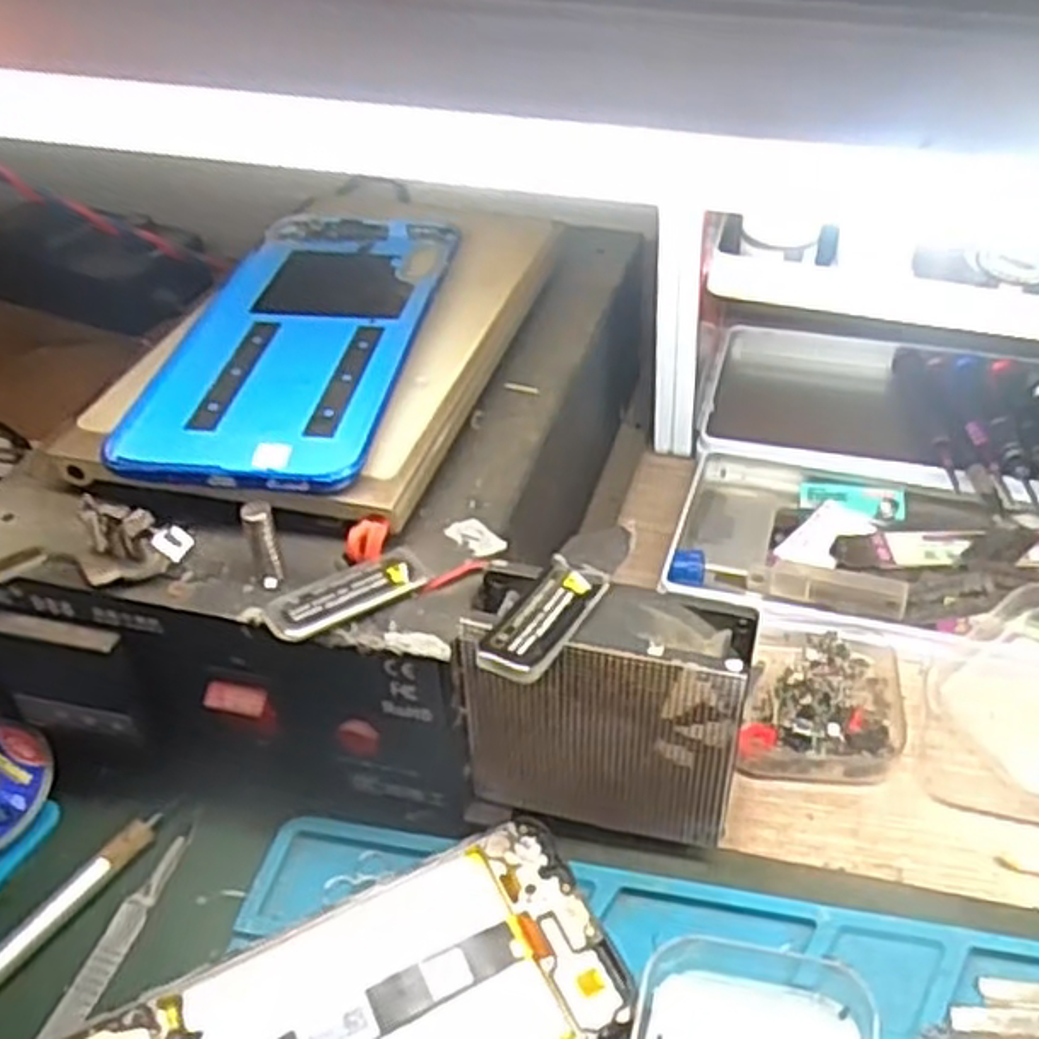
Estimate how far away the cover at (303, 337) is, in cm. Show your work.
Endpoints: (104, 464), (458, 230)
Actual size ≈ 14.5 cm
Apparent size = √((458 - 104)² + (464 - 230)²) = 424 px
Focal length ≈ 1060 px
Depth = focal length × actual size / apparent size = 1060 × 14.5 / 424 = 36.2 cm
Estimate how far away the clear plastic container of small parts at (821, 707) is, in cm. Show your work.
Endpoints: (739, 731), (907, 731)
Actual size ≈ 6.0 cm
Apparent size = 907 - 739 = 168 px
Depth = focal length × actual size / apparent size = 1060 × 6.0 / 168 = 37.9 cm
